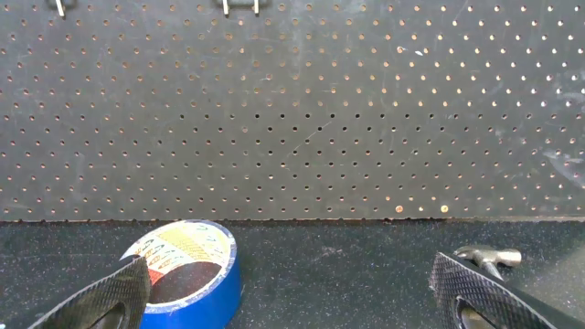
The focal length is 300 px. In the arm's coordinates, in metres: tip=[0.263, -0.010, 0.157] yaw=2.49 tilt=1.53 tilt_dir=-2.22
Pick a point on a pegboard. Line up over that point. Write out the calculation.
Pegboard: pixel (344, 109)
Going straight down, the gripper lands: below the image
Offset right in the image ≈ 0.050 m
Offset up in the image ≈ 0.220 m
Image right, in the arm's axes = (cos(yaw), sin(yaw)) = (cos(2.49), sin(2.49)) = (-0.795, 0.606)
Image up, in the arm's axes = (-sin(yaw), cos(yaw)) = (-0.606, -0.795)
Move = offset right × image right + offset up × image up = 0.050 × (-0.795, 0.606) + 0.220 × (-0.606, -0.795) = (-0.173, -0.145) m
New position = tip + move = (0.263, -0.010) + (-0.173, -0.145) = (0.090, -0.155) m
Distance to move = √((-0.173)² + (-0.145)²) = 0.226 m
Already lined up (within 0.02 m)? 0.226 ≥ 0.02, so no
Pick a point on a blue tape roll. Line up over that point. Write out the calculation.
Blue tape roll: pixel (204, 311)
Going straight down, the gripper lands: below the image
Offset right in the image ≈ -0.061 m
Offset up in the image ≈ 0.058 m
Image right, in the arm's axes = (cos(yaw), sin(yaw)) = (cos(2.49), sin(2.49)) = (-0.795, 0.606)
Image up, in the arm's axes = (-sin(yaw), cos(yaw)) = (-0.606, -0.795)
Move = offset right × image right + offset up × image up = -0.061 × (-0.795, 0.606) + 0.058 × (-0.606, -0.795) = (0.013, -0.083) m
New position = tip + move = (0.263, -0.010) + (0.013, -0.083) = (0.276, -0.093) m
Distance to move = √(0.013² + (-0.083)²) = 0.084 m
Already lined up (within 0.02 m)? 0.084 ≥ 0.02, so no
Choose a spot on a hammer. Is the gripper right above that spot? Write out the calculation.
Hammer: pixel (484, 255)
Going straight down, the gripper lands: below the image
Offset right in the image ≈ 0.177 m
Offset up in the image ≈ 0.127 m
Image right, in the arm's axes = (cos(yaw), sin(yaw)) = (cos(2.49), sin(2.49)) = (-0.795, 0.606)
Image up, in the arm's axes = (-sin(yaw), cos(yaw)) = (-0.606, -0.795)
Move = offset right × image right + offset up × image up = 0.177 × (-0.795, 0.606) + 0.127 × (-0.606, -0.795) = (-0.218, 0.006) m
New position = tip + move = (0.263, -0.010) + (-0.218, 0.006) = (0.045, -0.004) m
Distance to move = √((-0.218)² + 0.006²) = 0.218 m
Lined up (within 0.02 m)? 0.218 ≥ 0.02, so no
